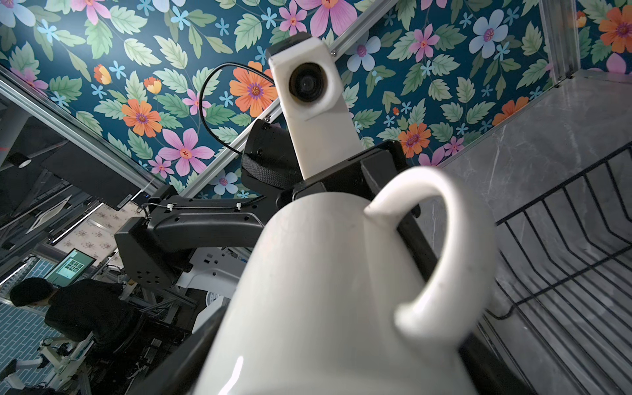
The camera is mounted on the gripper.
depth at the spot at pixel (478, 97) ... 571 mm
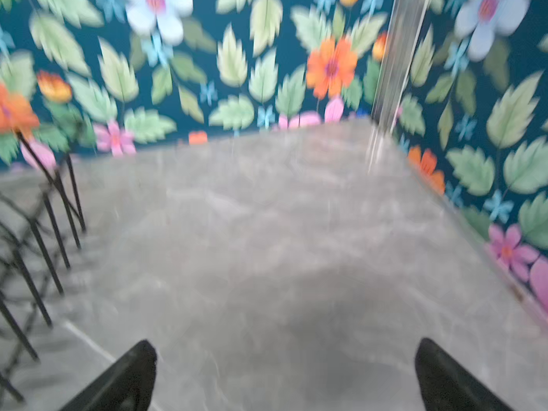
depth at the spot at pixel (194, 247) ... 297 mm
